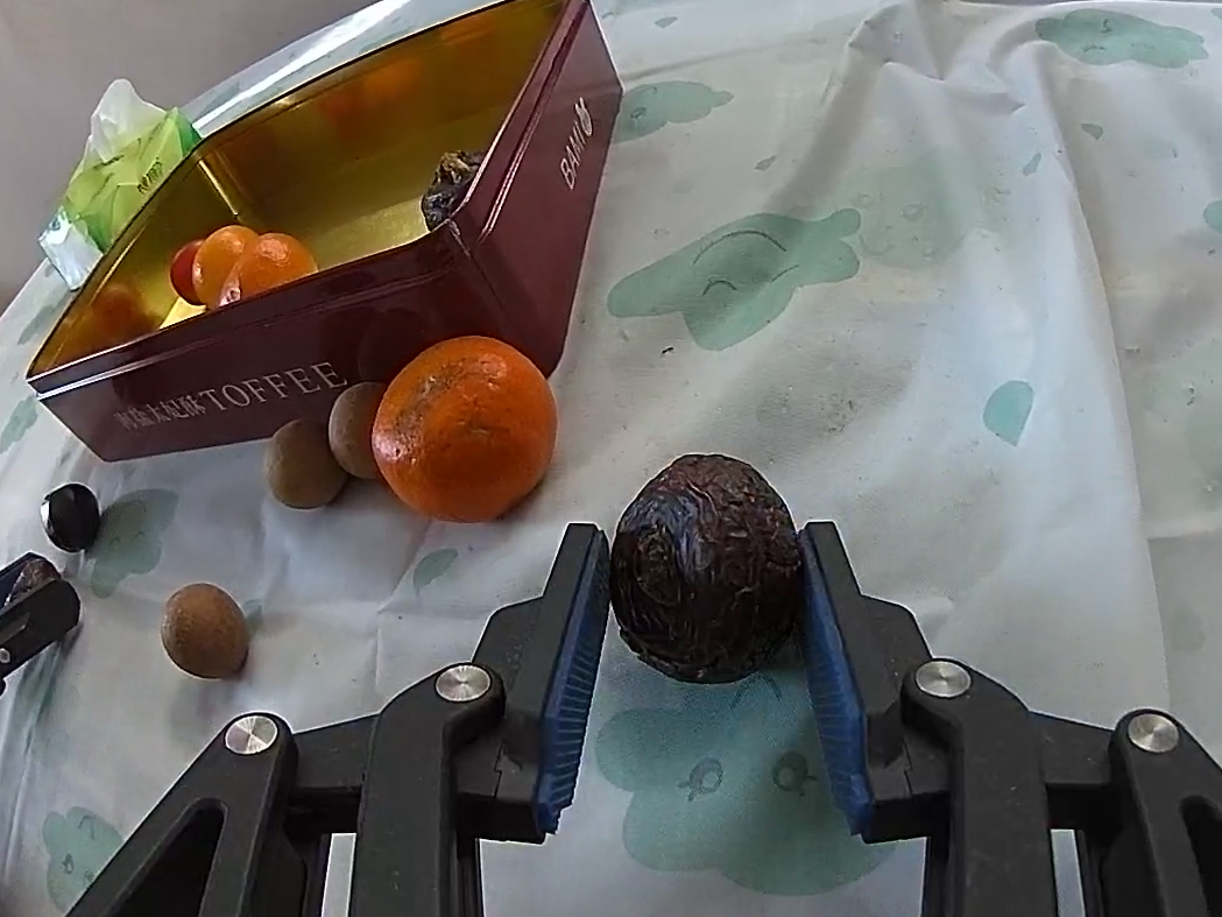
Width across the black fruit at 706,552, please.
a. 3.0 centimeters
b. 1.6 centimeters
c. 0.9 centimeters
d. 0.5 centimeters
a
